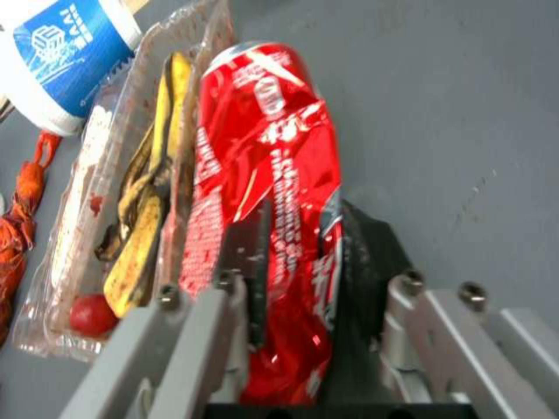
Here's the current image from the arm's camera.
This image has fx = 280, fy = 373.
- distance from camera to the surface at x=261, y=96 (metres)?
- 0.114 metres
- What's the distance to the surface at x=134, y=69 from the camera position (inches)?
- 8.8 inches
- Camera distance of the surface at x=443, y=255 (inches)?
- 4.1 inches
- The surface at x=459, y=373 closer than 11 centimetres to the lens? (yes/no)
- yes
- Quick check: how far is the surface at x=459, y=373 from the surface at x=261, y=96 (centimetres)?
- 9.3 centimetres
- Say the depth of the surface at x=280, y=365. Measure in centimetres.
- 9.4 centimetres
